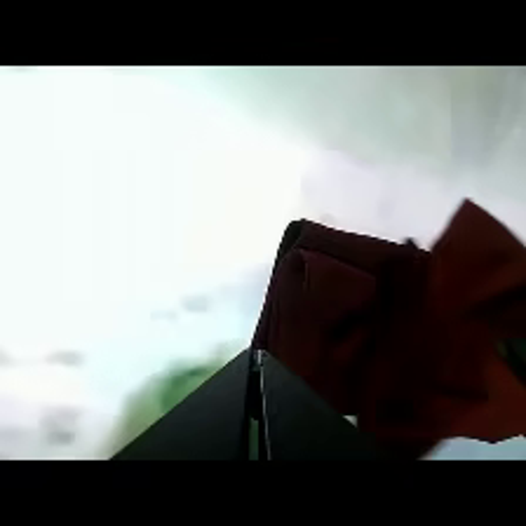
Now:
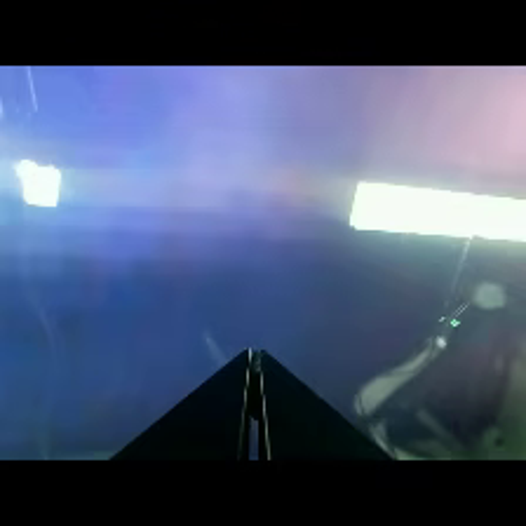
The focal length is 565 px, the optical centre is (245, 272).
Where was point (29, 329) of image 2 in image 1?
out of view
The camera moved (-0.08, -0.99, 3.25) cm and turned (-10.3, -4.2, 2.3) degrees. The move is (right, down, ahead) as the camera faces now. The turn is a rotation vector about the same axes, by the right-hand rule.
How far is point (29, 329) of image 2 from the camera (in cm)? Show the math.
Match in image 1: out of view, so can't triangulate
Depth by eye ≈ 34.0 cm
